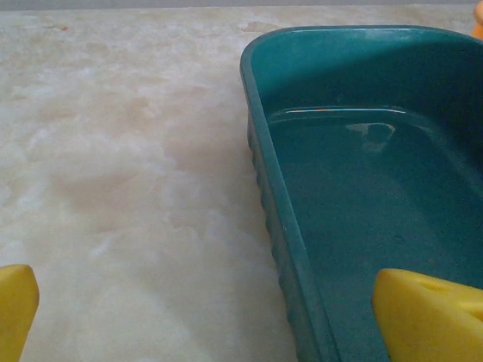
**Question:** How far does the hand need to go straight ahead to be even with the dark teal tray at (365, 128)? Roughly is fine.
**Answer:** 0.16 m

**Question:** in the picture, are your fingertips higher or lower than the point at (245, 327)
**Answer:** higher

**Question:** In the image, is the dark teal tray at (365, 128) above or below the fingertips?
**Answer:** above

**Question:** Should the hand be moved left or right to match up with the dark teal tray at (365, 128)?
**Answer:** right

